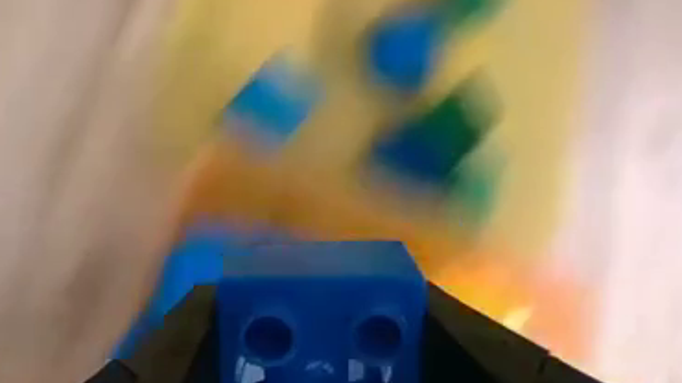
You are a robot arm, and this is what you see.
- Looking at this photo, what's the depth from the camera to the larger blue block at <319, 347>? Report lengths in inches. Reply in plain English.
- It's about 3.5 inches away.
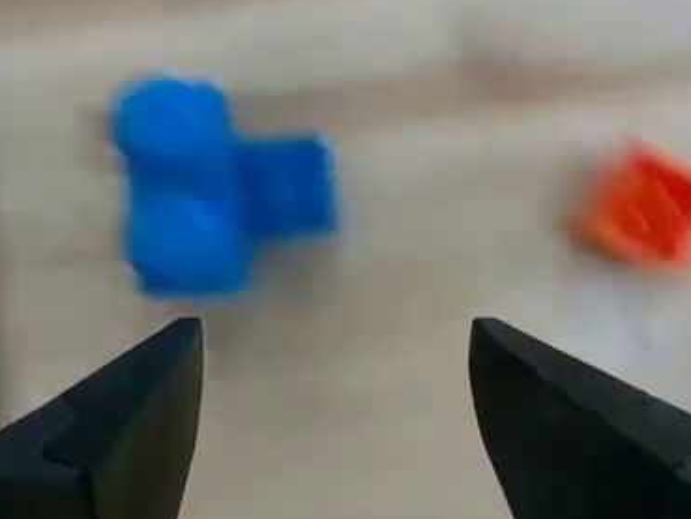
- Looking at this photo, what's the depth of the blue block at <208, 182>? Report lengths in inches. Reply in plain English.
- It's about 6.5 inches away.
